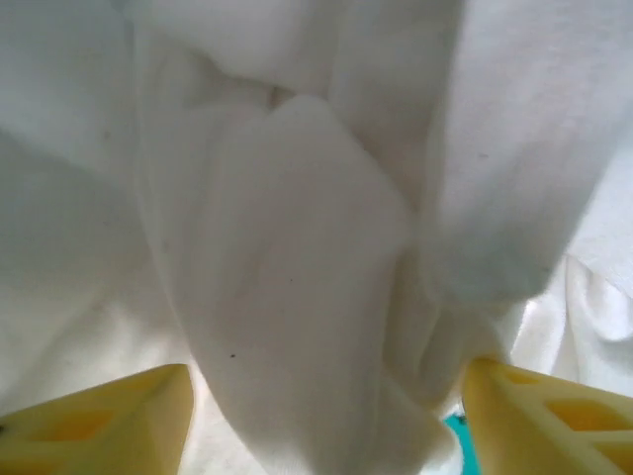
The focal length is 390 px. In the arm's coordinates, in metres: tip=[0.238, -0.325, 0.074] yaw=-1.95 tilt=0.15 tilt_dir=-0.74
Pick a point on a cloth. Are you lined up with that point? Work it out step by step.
Cloth: pixel (179, 195)
Where the gripper would land: (327, 379)
Gap right in the image ≈ -0.036 m
Gap up in the image ≈ 0.043 m
Image right, in the arm's axes = (cos(yaw), sin(yaw)) = (cos(-1.95), sin(-1.95)) = (-0.370, -0.929)
Image up, in the arm's axes = (-sin(yaw), cos(yaw)) = (0.929, -0.370)
Move = gap right × image right + gap up × image up = -0.036 × (-0.370, -0.929) + 0.043 × (0.929, -0.370) = (0.053, 0.018) m
Target = tip + move = (0.238, -0.325) + (0.053, 0.018) = (0.291, -0.307) m
Length of the move = √(0.053² + 0.018²) = 0.056 m
Lined up (within 0.02 m)? 0.056 ≥ 0.02, so no
